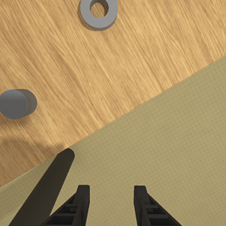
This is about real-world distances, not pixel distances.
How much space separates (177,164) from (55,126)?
86.6 cm

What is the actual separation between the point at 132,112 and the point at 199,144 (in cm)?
41.6

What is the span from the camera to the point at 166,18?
0.329m

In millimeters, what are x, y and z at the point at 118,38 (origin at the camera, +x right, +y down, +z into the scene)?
(11, -136, 333)

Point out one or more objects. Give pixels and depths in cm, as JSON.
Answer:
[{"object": "cylinder", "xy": [17, 103], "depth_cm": 30.8}]

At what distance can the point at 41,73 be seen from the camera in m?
0.338

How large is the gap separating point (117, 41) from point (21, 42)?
173 mm

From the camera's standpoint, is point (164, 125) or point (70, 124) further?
point (164, 125)

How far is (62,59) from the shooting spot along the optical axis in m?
0.336

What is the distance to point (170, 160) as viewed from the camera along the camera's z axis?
1023 mm

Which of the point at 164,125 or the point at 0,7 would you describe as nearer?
the point at 0,7

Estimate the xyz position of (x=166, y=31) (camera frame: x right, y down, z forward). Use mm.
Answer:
(97, -149, 333)

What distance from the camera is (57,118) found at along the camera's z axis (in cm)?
35.3

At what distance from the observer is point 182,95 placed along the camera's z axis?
965 mm

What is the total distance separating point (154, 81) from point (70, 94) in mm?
161

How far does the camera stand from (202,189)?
1059 mm

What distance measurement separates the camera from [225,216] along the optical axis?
109.5cm
